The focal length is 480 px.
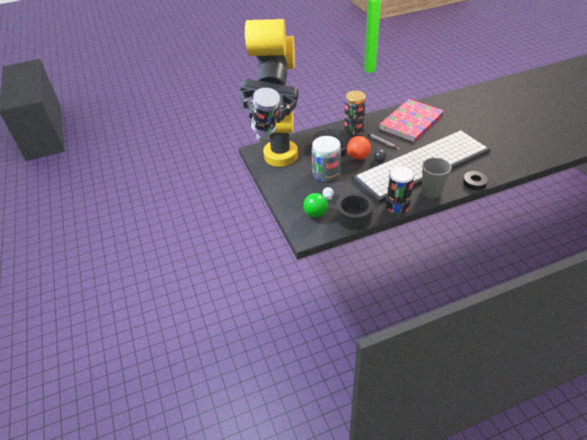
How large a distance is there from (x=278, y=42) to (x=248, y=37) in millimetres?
71

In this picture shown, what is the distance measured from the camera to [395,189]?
1287 millimetres

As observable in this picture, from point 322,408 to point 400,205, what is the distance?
0.772 meters

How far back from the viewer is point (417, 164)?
1.474 meters

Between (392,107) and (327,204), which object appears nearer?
(327,204)

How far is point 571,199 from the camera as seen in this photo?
230.6 centimetres

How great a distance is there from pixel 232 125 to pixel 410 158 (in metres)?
1.636

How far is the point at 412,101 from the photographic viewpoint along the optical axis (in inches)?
68.10

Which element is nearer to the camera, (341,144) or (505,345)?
(505,345)

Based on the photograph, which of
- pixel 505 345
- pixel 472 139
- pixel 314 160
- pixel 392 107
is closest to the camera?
pixel 505 345

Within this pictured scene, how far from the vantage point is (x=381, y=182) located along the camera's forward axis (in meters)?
1.422

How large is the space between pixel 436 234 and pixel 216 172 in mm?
1171

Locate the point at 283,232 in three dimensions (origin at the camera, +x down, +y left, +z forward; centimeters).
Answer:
(3.6, 2.7, 133.9)

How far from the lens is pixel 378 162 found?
1.518 meters

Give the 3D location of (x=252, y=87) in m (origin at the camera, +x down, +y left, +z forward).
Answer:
(-0.317, 0.097, 1.158)

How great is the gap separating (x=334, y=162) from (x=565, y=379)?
109.5 centimetres

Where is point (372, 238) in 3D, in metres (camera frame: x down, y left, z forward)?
(0.085, -0.356, 2.187)

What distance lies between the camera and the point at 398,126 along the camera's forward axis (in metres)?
1.622

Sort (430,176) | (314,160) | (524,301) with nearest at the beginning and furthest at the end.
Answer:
(524,301) → (430,176) → (314,160)

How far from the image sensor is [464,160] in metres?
1.483

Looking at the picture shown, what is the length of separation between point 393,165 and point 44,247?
1.678 metres

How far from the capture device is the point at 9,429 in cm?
163.8
